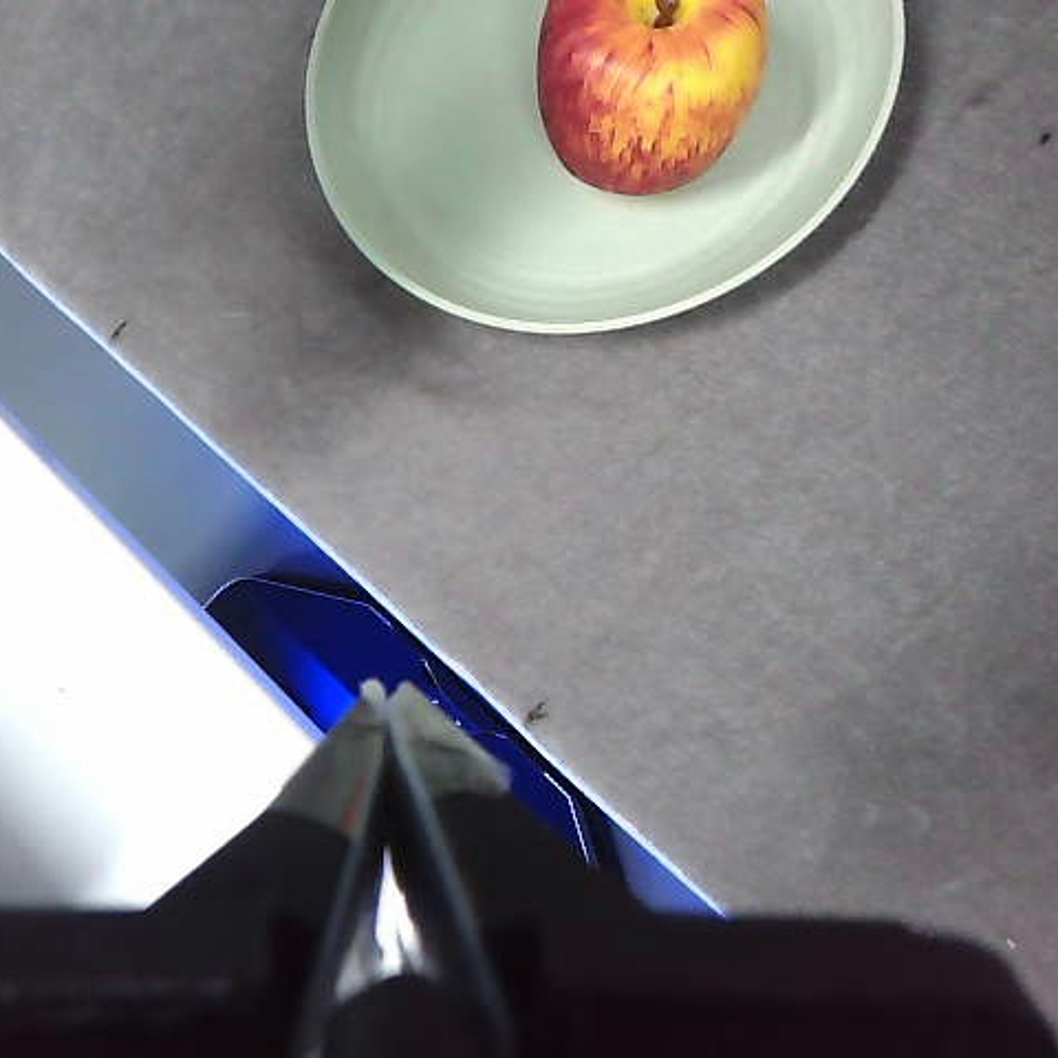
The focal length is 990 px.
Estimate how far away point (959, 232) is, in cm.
32.3
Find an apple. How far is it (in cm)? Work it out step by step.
Pixel: (649, 82)
Opposite edges: (538, 96), (754, 96)
Size in the image = 754 - 538 = 216 px
True size ≈ 6.4 cm
Distance = focal length × true size / size in the image = 990 × 6.4 / 216 = 29.3 cm
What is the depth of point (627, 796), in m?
0.315
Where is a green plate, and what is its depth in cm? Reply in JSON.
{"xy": [444, 177], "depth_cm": 37.3}
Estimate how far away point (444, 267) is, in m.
0.365
